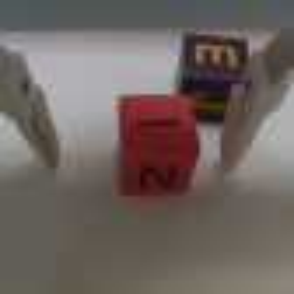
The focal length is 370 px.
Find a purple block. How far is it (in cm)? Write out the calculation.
Location: (208, 68)
Edges: (213, 36), (213, 120)
Size in pixels = 120 - 36 = 84 px
True size: about 4.6 cm
Distance = focal length * true size / size in pixels = 370 * 4.6 / 84 = 20.3 cm
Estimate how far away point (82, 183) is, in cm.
18.4
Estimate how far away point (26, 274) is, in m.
0.158
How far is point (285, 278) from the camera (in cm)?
16.7
